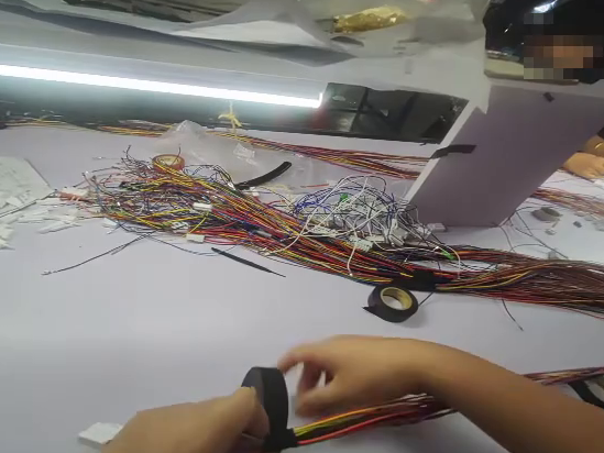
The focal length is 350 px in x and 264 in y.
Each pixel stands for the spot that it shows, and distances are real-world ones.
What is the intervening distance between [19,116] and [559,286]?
3.632 ft

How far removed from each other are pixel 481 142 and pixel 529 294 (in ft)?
1.038

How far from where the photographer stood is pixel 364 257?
540 mm

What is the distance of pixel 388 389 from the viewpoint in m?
0.284

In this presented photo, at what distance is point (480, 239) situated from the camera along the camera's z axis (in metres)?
0.649

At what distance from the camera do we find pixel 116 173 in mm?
619

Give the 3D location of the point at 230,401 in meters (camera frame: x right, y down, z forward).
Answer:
(-0.043, 0.136, 0.220)

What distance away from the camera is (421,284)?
520 mm

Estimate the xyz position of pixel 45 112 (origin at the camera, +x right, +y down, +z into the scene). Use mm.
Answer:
(-558, -331, 702)

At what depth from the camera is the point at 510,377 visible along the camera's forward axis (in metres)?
0.261

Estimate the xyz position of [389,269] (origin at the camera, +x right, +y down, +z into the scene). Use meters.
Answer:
(0.129, 0.082, 0.534)

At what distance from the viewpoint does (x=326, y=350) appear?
0.314 m

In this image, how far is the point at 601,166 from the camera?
0.983 meters

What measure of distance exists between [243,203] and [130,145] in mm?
334

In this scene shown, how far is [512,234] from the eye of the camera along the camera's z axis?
2.302ft
